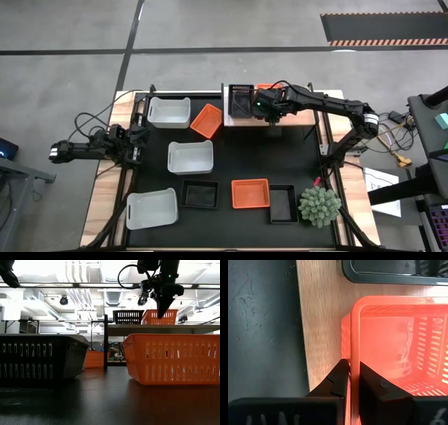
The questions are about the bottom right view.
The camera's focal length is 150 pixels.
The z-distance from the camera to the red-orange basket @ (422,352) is 6.8 inches.
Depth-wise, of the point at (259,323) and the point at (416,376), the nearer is the point at (416,376).
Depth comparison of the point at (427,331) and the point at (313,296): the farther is the point at (427,331).
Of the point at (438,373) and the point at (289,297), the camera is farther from the point at (289,297).
